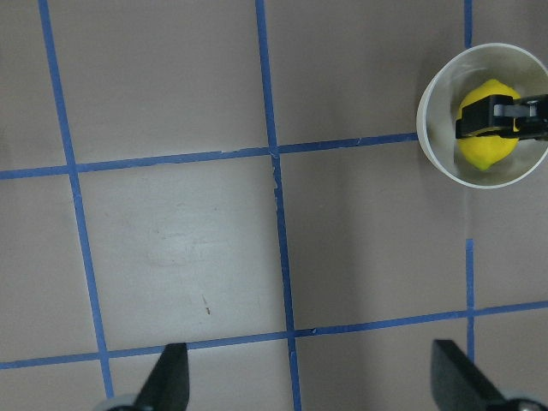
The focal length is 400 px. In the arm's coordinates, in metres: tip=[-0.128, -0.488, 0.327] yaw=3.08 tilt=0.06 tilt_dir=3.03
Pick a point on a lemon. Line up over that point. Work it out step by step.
Lemon: at (484, 150)
Going straight down, the gripper lands at: (270, 222)
Gap right in the image ~ 0.238 m
Gap up in the image ~ 0.084 m
Image right, in the arm's axes = (cos(yaw), sin(yaw)) = (cos(3.08), sin(3.08)) = (-0.998, 0.062)
Image up, in the arm's axes = (-sin(yaw), cos(yaw)) = (-0.062, -0.998)
Move = gap right * image right + gap up * image up = 0.238 * (-0.998, 0.062) + 0.084 * (-0.062, -0.998) = (-0.243, -0.069) m
Goal = tip + move = (-0.128, -0.488) + (-0.243, -0.069) = (-0.371, -0.557) m
Length of the move = sqrt((-0.243)**2 + (-0.069)**2) = 0.253 m
Lined up before moving (within 0.02 m)? 0.253 >= 0.02, so no
